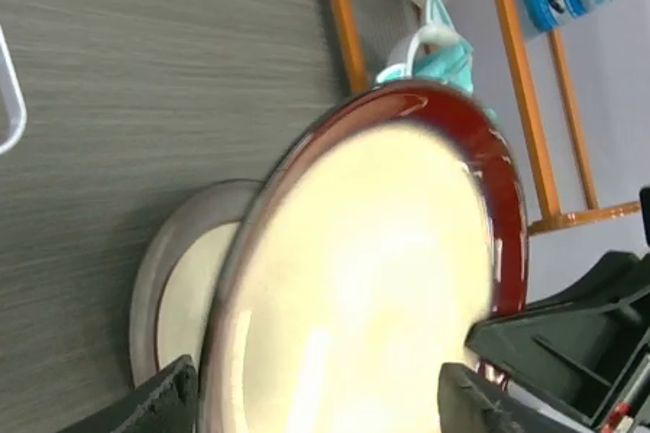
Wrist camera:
Operator: Horizontally in the image, is the grey-rimmed plate @ (x=178, y=278) on the left or the right of the dark-red-rimmed plate @ (x=364, y=314)?
Robot: left
Operator: After a forward step of 8.7 cm, would the gripper's fingertips sit beyond the dark-red-rimmed plate @ (x=364, y=314)? Return a boolean.
Robot: true
Operator: Would getting the grey-rimmed plate @ (x=178, y=278) to the dark-red-rimmed plate @ (x=364, y=314) involve moving it closer to the camera or farther from the camera?
Robot: closer
